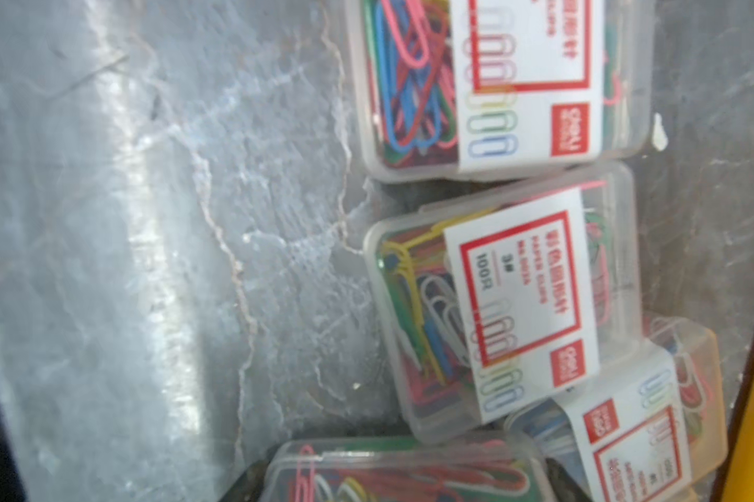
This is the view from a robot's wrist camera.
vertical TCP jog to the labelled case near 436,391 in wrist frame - 2.6 centimetres up
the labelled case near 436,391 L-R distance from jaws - 0.8 centimetres to the right
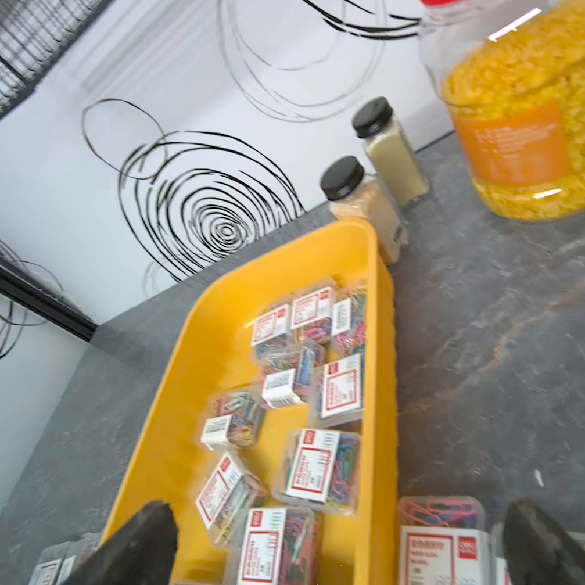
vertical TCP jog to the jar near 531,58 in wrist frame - 10.3 centimetres up
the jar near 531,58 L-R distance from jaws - 11.9 centimetres to the right
